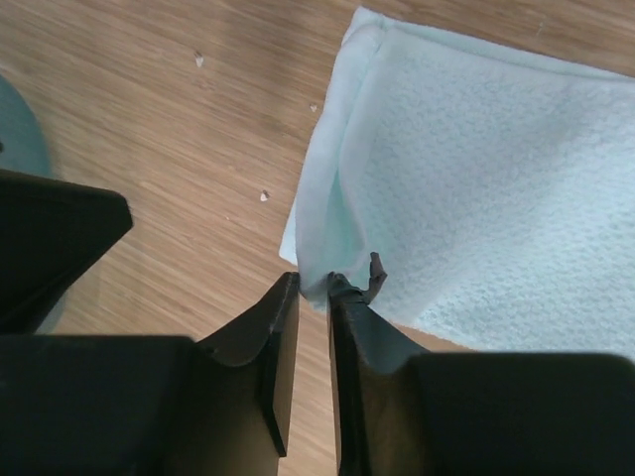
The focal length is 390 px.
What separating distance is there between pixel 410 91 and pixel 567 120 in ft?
0.19

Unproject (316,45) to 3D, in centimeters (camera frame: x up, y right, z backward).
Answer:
(8.7, -0.1, -17.5)

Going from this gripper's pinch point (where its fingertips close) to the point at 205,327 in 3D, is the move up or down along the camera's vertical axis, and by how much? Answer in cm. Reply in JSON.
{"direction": "down", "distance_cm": 4.2}

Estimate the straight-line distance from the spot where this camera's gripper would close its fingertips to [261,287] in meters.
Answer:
0.09

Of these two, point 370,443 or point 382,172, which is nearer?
point 370,443

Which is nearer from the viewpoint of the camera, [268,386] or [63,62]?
[268,386]

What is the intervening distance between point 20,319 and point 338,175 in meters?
0.12

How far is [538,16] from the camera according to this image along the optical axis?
0.14 metres

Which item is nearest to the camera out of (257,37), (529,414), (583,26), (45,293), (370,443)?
(529,414)

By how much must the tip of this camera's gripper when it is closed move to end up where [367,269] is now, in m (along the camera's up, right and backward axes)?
(0.005, 0.023, -0.016)

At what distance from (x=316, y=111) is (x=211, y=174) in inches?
2.78

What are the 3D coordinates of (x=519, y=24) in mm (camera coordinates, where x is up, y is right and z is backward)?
(81, 76, -147)

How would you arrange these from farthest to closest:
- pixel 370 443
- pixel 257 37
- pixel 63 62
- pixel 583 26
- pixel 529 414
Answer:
pixel 63 62 → pixel 257 37 → pixel 583 26 → pixel 370 443 → pixel 529 414

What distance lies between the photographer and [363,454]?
6.6 cm

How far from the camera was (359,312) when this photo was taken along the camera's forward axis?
105mm

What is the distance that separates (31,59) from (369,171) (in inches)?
8.74

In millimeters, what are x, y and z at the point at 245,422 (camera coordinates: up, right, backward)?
(-28, -11, -58)

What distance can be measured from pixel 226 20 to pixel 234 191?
0.277ft

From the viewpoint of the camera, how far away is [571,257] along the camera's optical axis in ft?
0.50

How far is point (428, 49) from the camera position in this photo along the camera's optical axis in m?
0.15

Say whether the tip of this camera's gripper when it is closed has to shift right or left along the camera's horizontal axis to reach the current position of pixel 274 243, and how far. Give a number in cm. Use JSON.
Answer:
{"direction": "left", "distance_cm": 2.2}

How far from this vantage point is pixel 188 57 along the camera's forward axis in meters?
0.20

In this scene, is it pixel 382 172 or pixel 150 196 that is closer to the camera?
pixel 382 172

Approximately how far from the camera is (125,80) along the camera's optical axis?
215 millimetres

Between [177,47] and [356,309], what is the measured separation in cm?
17.0

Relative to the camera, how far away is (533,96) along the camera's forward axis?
14.3 cm

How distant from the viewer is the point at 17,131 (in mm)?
244
